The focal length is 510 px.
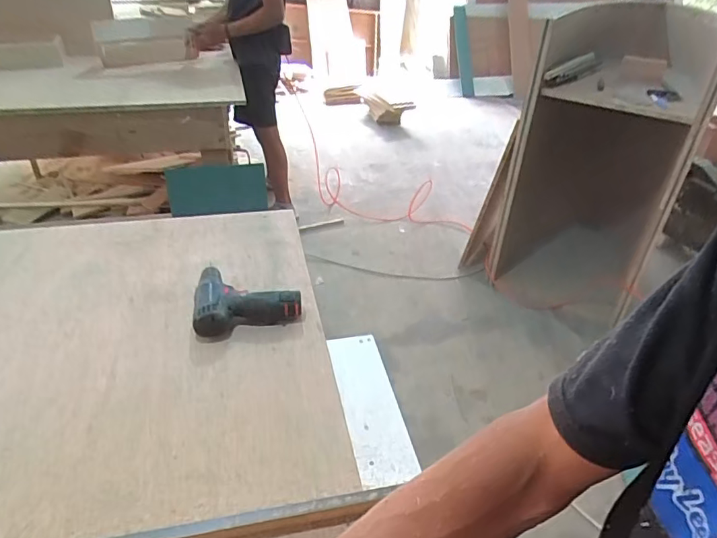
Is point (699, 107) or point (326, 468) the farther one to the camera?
point (699, 107)

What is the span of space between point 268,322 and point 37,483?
15.53 inches

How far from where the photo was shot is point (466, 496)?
0.374m

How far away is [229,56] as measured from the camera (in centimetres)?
241.5

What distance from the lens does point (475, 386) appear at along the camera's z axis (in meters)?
1.834

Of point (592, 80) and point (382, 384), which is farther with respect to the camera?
point (592, 80)

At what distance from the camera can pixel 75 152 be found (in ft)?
6.622

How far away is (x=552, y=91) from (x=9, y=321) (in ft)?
5.500

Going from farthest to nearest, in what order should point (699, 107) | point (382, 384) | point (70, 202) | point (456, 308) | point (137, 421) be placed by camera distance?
1. point (70, 202)
2. point (456, 308)
3. point (699, 107)
4. point (382, 384)
5. point (137, 421)

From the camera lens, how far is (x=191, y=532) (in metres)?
0.584

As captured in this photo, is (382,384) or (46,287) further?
(46,287)

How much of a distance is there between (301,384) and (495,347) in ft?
4.419

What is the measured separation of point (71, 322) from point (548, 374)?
158.0 cm

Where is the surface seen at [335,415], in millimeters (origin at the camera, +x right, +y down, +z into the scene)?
(-33, 215, 757)

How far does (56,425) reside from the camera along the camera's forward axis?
2.426 feet

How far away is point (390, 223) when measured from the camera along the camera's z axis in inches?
109.94

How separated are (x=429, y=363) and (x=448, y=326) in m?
0.240

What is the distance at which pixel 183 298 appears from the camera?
3.129 feet

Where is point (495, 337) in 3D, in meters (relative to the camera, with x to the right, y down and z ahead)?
(0.544, 0.273, 2.044)

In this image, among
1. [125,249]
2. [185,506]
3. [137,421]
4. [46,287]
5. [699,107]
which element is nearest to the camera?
[185,506]

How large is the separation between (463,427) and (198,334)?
3.677ft

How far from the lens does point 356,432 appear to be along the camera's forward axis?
2.459 ft

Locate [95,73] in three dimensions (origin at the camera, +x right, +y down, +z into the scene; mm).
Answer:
(-1077, -801, 2108)
